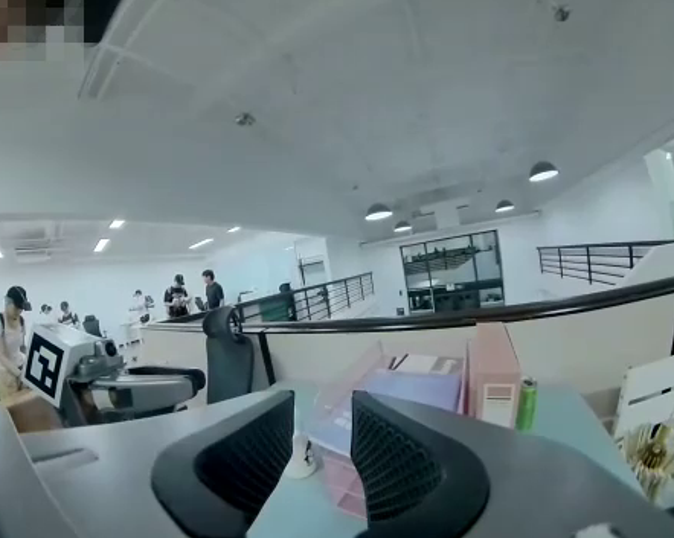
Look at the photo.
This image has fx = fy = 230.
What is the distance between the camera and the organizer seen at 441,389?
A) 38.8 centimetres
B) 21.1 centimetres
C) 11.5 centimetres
A) 38.8 centimetres
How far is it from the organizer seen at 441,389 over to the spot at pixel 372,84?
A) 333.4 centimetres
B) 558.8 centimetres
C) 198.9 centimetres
A) 333.4 centimetres
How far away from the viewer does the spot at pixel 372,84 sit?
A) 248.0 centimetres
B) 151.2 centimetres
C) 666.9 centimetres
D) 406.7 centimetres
A) 248.0 centimetres
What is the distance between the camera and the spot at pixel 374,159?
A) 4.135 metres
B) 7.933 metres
A) 4.135 metres
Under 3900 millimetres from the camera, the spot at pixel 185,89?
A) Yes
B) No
A) Yes
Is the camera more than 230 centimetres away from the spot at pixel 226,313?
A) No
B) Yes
A) No
